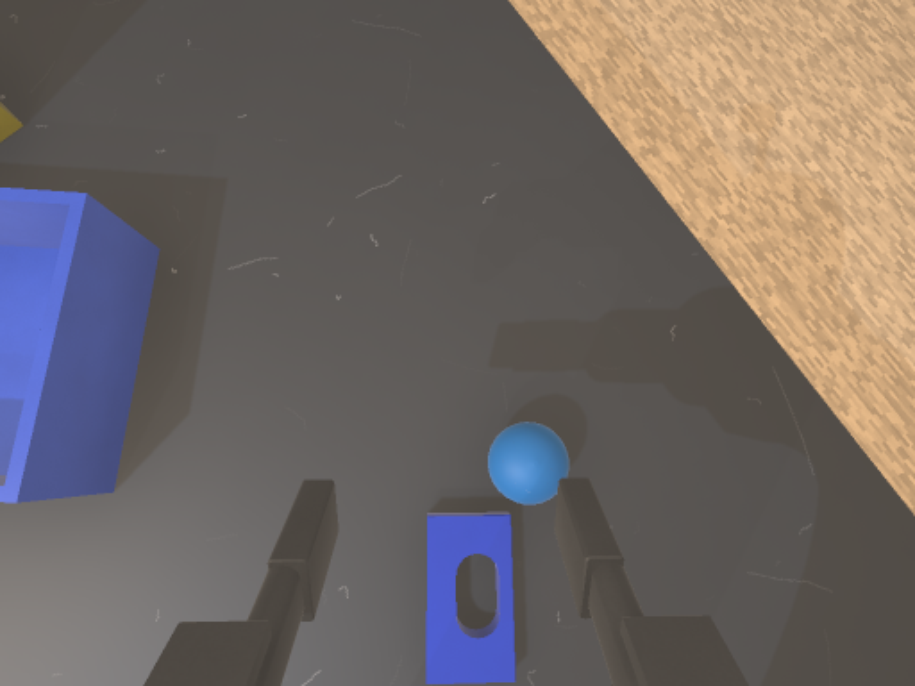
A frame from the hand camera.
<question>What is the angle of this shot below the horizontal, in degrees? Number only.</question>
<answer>77</answer>
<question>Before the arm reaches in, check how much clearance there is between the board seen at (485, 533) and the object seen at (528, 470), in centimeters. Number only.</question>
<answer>0.8</answer>
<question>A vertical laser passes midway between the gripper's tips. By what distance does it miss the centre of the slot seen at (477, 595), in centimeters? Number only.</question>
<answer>5.3</answer>
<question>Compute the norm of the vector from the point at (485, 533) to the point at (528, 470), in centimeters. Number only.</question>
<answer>4.4</answer>
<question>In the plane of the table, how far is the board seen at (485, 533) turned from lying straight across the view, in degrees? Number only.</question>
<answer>90</answer>
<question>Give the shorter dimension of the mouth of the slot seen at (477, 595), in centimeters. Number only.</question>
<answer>2.1</answer>
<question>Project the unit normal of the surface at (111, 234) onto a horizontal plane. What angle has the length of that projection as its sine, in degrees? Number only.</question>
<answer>90</answer>
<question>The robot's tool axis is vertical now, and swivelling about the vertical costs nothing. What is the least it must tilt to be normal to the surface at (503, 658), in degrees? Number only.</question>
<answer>0</answer>
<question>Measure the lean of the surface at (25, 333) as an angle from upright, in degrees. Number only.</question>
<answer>90</answer>
